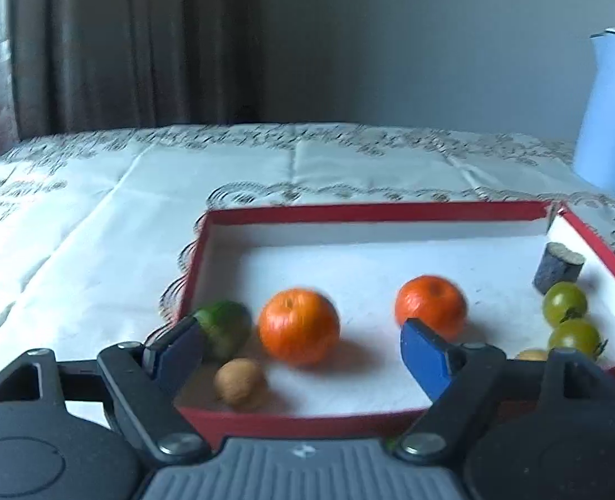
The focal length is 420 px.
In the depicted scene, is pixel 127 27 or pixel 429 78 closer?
pixel 127 27

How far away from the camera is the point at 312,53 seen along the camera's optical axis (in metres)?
1.16

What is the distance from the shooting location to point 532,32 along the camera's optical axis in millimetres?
904

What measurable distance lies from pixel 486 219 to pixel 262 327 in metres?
0.22

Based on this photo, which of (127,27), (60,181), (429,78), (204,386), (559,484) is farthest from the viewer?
(429,78)

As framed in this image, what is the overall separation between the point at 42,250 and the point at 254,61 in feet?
3.57

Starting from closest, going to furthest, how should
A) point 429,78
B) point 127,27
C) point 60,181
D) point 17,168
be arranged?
point 60,181 < point 17,168 < point 127,27 < point 429,78

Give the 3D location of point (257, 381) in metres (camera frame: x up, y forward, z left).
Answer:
(-0.063, 0.193, 0.024)

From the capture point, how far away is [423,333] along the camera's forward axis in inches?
5.09

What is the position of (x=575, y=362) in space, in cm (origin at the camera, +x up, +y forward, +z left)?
(-2.8, 8.4, -6.5)

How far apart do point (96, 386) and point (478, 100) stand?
1.20 meters

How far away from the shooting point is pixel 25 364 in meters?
0.08

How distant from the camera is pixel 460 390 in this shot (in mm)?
79

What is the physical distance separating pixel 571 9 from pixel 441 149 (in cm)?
77.5

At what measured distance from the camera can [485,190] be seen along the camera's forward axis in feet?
1.43

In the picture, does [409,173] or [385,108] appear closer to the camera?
[409,173]

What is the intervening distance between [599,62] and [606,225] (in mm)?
255

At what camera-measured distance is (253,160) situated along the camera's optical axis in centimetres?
48.3

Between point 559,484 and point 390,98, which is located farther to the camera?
point 390,98

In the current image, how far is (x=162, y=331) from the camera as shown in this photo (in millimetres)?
248

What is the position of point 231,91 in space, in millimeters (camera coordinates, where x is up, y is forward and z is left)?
(484, 1202, 235)

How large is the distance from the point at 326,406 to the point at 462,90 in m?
1.10

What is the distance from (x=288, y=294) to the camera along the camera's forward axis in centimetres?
22.5
